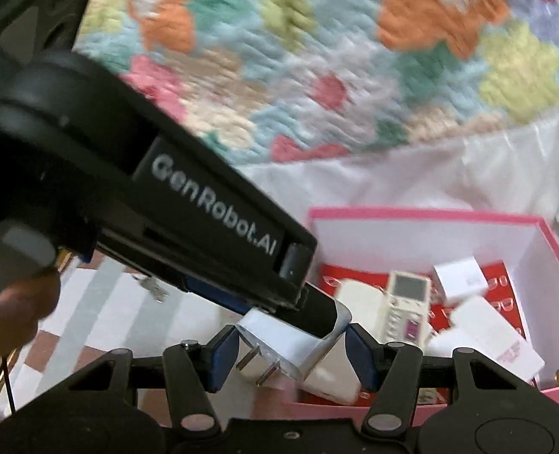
**Question:** What's the range from the camera to the point at 215,226 in inches?
**Answer:** Around 2.4 inches

**Question:** Would you say the point at 516,74 sits under 7 inches away from the camera?
**Answer:** No

**Question:** checking depth order, the point at 320,255 or the point at 99,274 nearer the camera?
**Answer:** The point at 320,255

**Question:** I'm wondering how far the point at 533,184 is from the point at 516,74. [inches]
**Answer:** Around 5.6 inches

**Question:** i need the depth for the point at 336,267
[inches]
**Answer:** Around 15.1 inches

**Question:** The point at 533,184 is less than 20 inches from camera, true?
**Answer:** Yes

